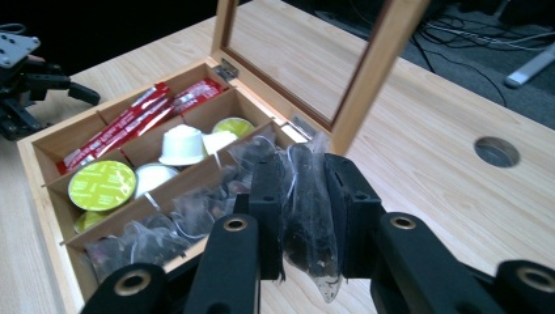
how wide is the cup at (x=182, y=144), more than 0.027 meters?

yep

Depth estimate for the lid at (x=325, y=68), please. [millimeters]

263 millimeters

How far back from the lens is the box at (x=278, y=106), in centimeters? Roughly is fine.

30 centimeters

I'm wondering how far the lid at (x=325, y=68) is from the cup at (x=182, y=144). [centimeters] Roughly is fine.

16 centimeters

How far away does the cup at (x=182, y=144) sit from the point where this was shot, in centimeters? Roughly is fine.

28 centimeters

